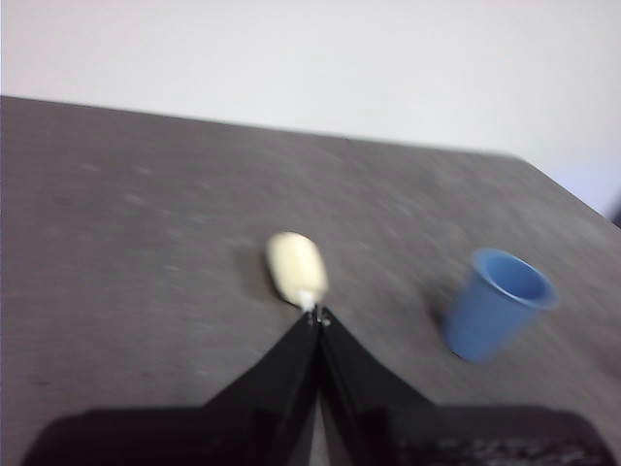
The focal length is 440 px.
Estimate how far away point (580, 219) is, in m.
0.92
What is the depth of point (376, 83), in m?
0.82
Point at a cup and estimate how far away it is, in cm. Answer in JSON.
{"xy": [500, 304], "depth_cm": 42.4}
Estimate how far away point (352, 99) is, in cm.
83.1
